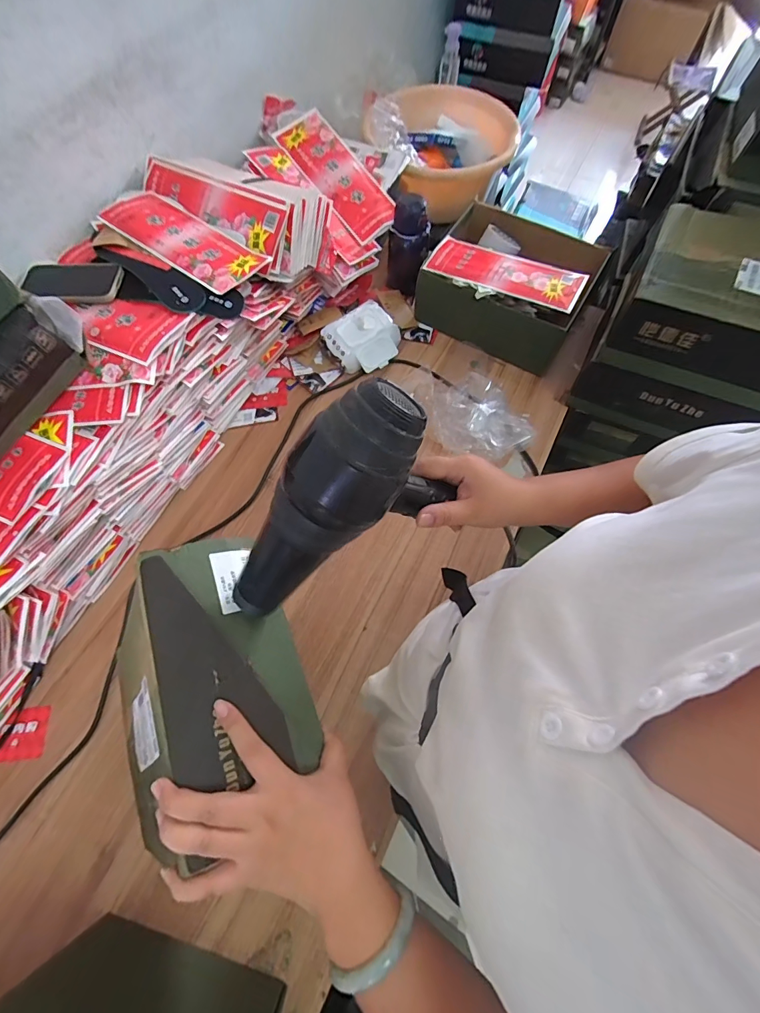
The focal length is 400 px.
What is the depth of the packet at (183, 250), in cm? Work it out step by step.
Edge pixels: (114, 201), (247, 280)
Actual size: about 26.3 cm
Apparent size = sqrt((247 - 114)^2 + (280 - 201)^2) = 155 px
Distance from the camera = focal length * actual size / apparent size = 400 * 26.3 / 155 = 67.9 cm
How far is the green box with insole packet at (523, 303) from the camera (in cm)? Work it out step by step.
Edge pixels: (429, 254), (575, 320)
Actual size: about 34.5 cm
Apparent size = sqrt((575 - 429)^2 + (320 - 254)^2) = 160 px
Distance from the camera = focal length * actual size / apparent size = 400 * 34.5 / 160 = 86.2 cm
